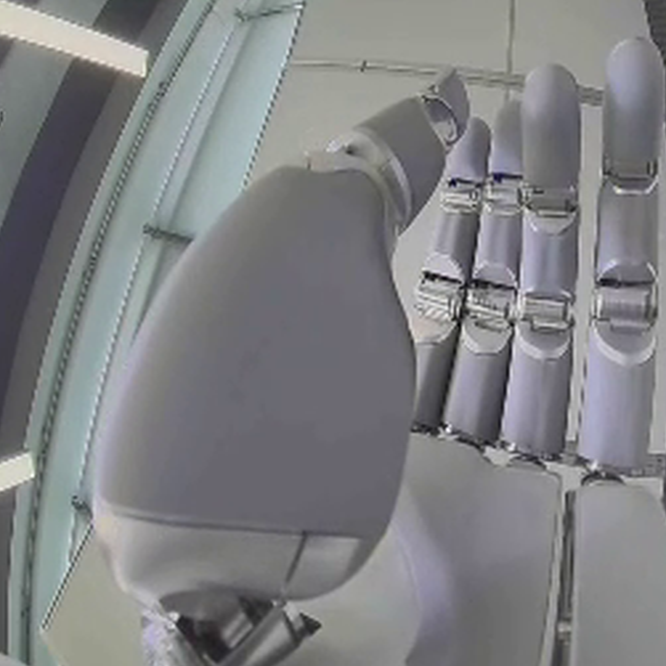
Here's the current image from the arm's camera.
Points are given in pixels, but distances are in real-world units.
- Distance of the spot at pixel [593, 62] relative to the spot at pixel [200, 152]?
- about 6.3 ft
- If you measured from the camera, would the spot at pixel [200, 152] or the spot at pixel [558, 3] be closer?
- the spot at pixel [558, 3]
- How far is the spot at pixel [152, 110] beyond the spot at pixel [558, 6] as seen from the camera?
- about 2.5 ft
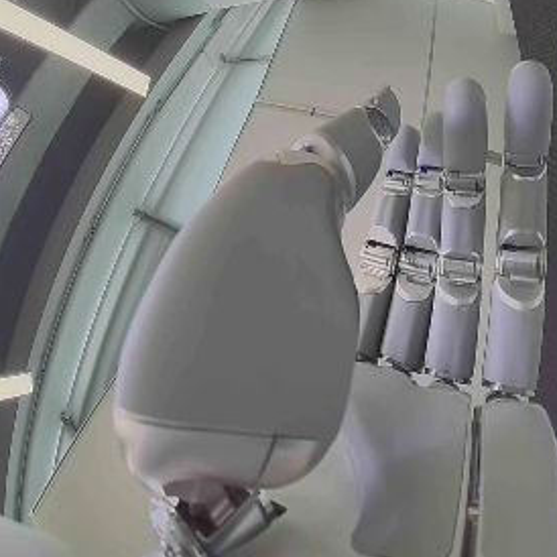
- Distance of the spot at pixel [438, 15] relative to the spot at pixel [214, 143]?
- about 5.3 ft
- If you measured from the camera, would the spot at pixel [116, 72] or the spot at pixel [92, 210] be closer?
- the spot at pixel [116, 72]
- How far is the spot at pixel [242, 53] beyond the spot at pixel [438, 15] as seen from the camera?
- about 2.6 ft
